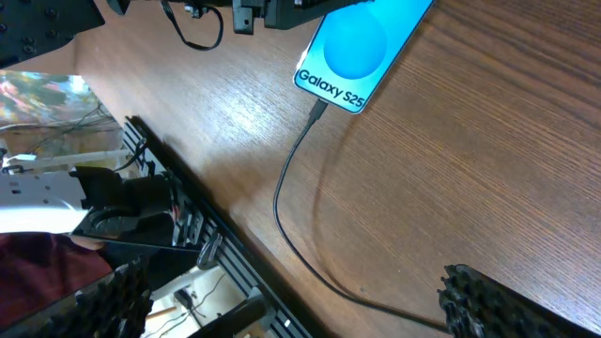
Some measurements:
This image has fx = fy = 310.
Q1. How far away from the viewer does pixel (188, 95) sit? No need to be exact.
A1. about 47 cm

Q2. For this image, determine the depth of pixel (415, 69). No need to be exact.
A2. about 25 cm

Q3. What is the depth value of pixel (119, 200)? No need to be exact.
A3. about 41 cm

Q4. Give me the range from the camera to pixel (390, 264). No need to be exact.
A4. about 30 cm

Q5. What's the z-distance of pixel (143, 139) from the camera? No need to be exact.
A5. about 55 cm

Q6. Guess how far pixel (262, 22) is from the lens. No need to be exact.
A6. about 35 cm

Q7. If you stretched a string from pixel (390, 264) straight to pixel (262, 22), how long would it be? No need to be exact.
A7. about 30 cm

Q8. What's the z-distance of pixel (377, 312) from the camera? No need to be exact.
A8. about 31 cm

